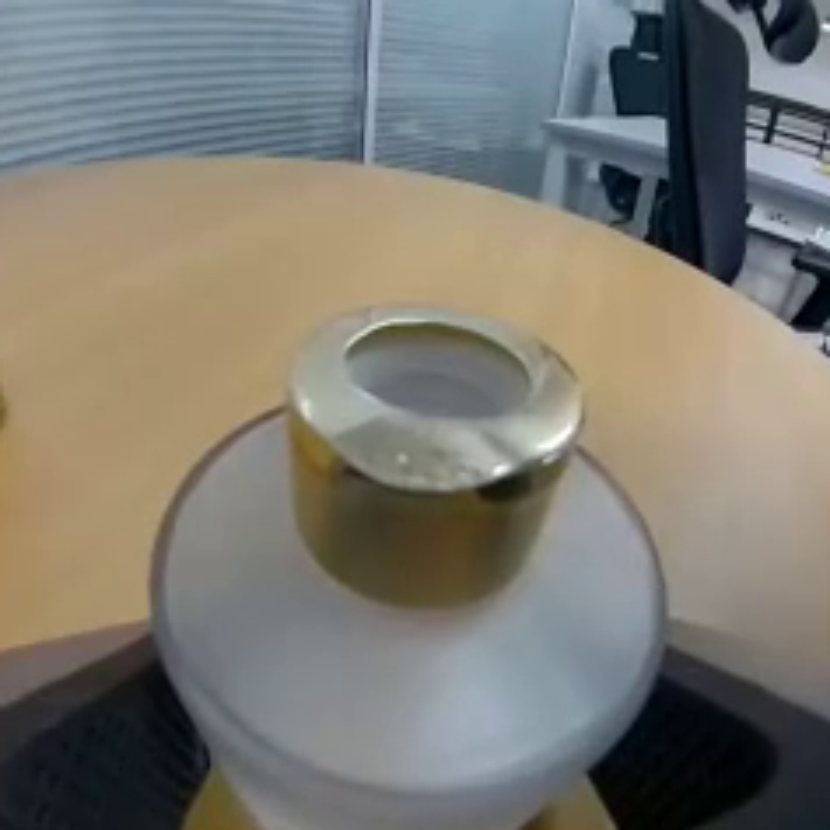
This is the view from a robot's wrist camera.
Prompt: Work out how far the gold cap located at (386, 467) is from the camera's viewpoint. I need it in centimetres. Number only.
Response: 4.5

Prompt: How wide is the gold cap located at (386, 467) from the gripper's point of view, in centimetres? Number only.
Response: 2.5

